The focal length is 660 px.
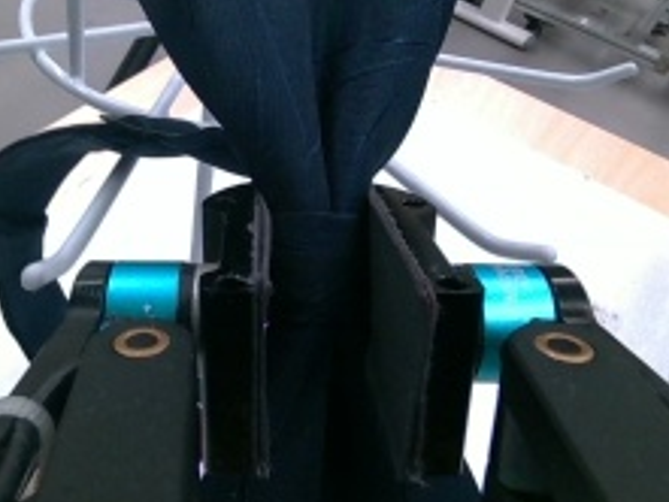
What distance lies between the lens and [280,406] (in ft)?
0.29

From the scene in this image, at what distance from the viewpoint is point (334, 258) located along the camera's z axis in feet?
0.28

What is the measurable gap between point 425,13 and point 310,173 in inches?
1.17

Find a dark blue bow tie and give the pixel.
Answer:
[319,40]

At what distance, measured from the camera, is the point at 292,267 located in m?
0.09

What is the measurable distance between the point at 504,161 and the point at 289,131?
0.44m

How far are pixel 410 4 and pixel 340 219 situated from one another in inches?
1.26

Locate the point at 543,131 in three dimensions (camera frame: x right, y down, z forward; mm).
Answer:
(173, -101, 572)

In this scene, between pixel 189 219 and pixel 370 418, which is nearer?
pixel 370 418

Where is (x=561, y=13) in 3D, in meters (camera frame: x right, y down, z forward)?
(0.665, -0.706, 1.997)

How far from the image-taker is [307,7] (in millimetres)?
85

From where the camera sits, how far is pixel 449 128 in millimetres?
514

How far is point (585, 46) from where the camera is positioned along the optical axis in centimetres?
209.2

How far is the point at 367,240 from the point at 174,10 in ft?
0.13

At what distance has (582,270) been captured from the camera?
44.0 centimetres

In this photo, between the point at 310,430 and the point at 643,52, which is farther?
the point at 643,52

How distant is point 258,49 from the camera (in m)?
0.08

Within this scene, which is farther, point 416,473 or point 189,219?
point 189,219
